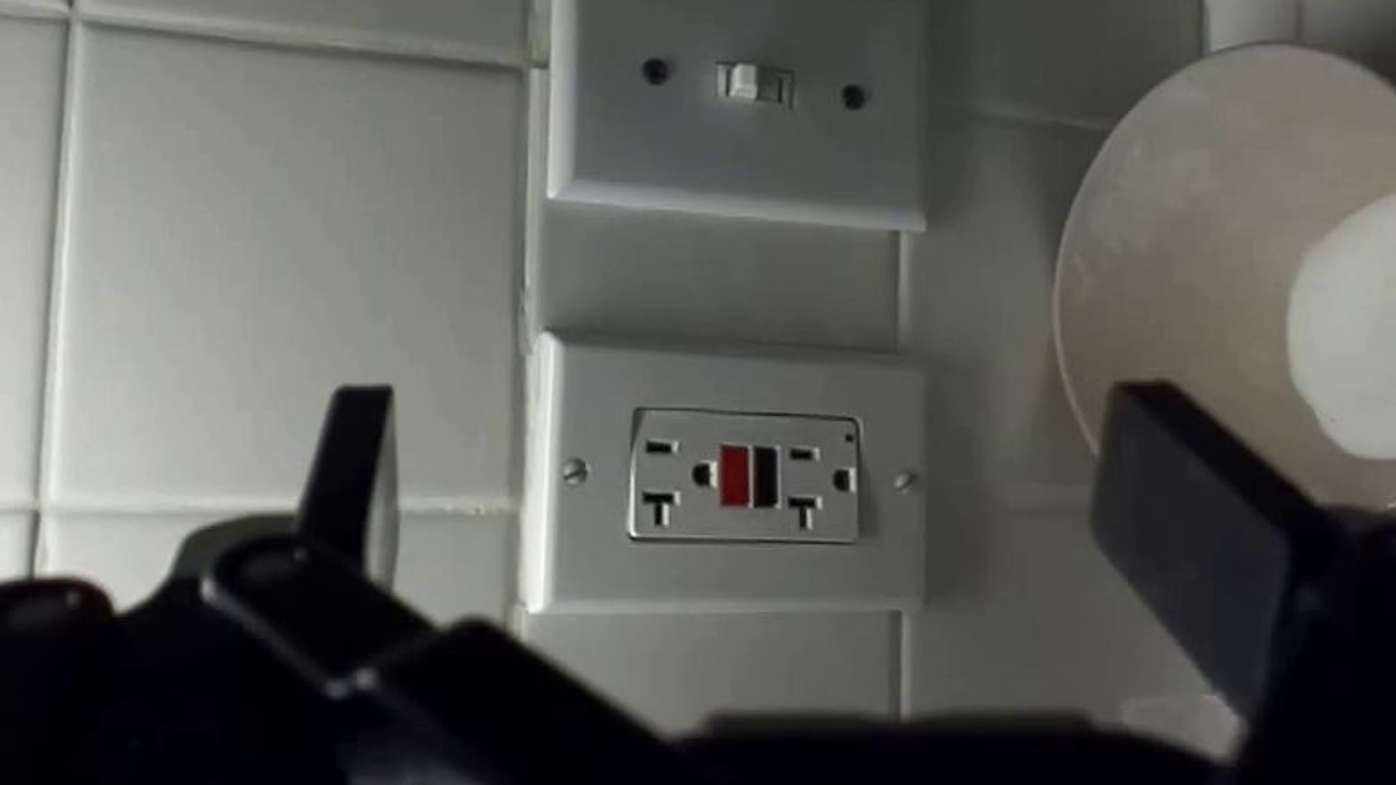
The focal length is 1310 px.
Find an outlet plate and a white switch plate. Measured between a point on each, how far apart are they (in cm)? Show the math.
Outlet plate: pixel (723, 577), depth ≈ 33.7 cm
White switch plate: pixel (607, 131), depth ≈ 33.6 cm
Offset across the image ≈ 11.9 cm
Depth offset = 33.7 − 33.6 = 0.1 cm
Straight-line distance = √(offset across the image² + depth offset²) = √(11.9² + 0.1²) = 11.9 cm
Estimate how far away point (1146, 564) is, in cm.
14.8
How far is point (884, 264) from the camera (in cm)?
36.9
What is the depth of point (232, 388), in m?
0.307
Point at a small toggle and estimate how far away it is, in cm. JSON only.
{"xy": [756, 82], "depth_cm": 35.2}
